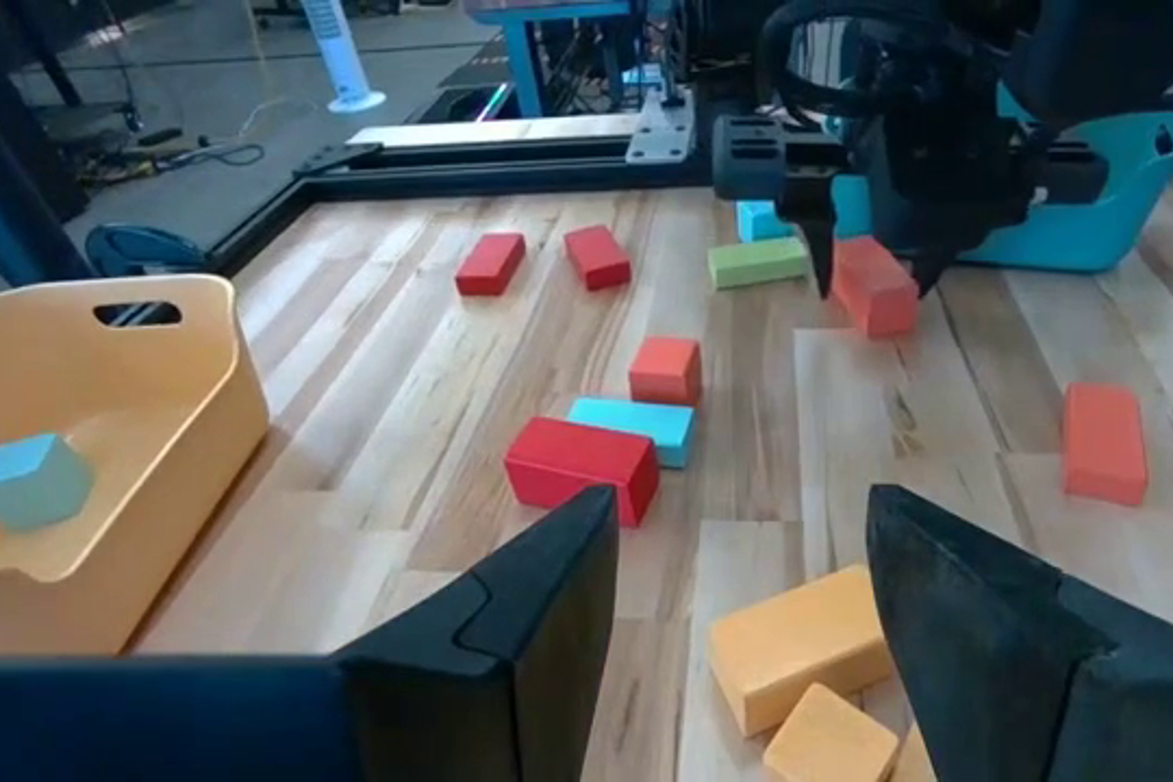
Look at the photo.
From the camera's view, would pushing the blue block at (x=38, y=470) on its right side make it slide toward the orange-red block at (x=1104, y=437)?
No
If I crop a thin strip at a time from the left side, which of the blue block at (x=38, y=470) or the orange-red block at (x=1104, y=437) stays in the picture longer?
The orange-red block
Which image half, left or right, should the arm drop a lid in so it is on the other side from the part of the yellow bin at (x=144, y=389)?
Right
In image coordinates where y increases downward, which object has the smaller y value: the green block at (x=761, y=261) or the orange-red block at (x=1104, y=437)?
The green block
